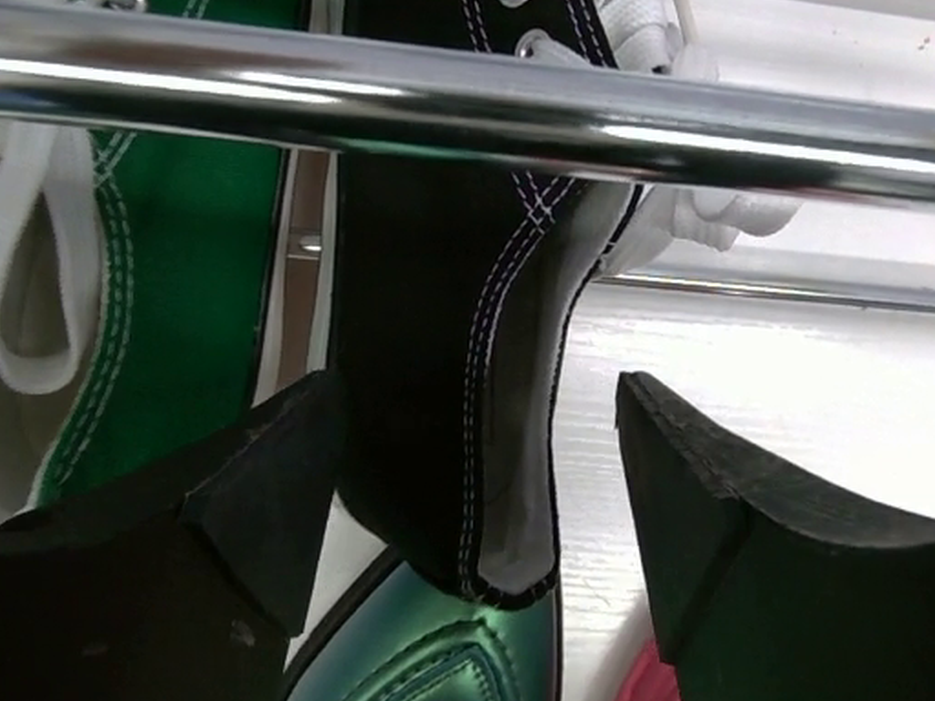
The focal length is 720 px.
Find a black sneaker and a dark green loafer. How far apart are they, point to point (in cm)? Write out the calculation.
Black sneaker: at (462, 261), depth ~ 15.8 cm
Dark green loafer: at (402, 661), depth ~ 19.6 cm
Difference in the image plane ~ 11.0 cm
Depth difference = 19.6 - 15.8 = 3.8 cm
Distance = sqrt(difference in the image plane**2 + depth difference**2) = sqrt(11.0**2 + 3.8**2) = 11.6 cm
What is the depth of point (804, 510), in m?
0.076
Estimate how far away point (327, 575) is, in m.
0.243
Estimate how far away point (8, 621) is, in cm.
5.3
